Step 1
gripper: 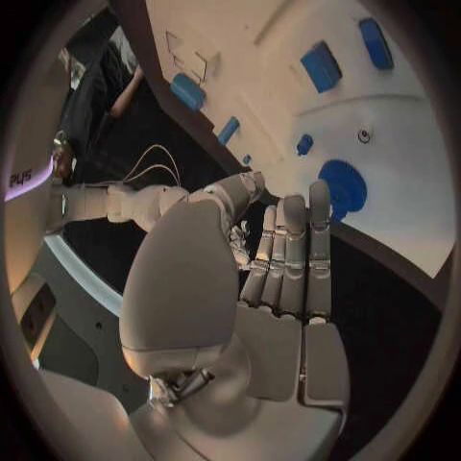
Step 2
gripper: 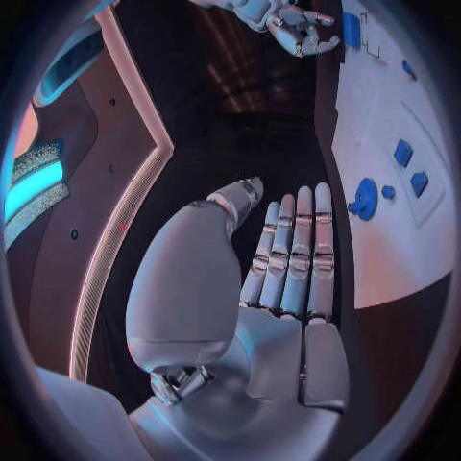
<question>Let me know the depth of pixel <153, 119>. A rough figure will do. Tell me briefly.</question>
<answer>Depth: 1.32 m.</answer>
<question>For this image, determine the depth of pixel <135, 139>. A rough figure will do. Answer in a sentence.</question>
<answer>Its depth is about 1.19 m.</answer>
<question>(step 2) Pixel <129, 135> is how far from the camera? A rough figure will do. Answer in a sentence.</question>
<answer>Pixel <129, 135> sits about 1.12 m away.</answer>
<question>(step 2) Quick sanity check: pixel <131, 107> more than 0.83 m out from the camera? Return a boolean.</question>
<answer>True</answer>
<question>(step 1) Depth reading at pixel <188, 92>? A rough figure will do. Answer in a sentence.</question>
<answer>It's 0.17 m away.</answer>
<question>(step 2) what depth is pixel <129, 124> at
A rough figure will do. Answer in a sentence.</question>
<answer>It's roughly 1.08 m from the lens.</answer>
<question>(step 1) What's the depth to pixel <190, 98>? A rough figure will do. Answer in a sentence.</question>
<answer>I'd estimate 0.17 m.</answer>
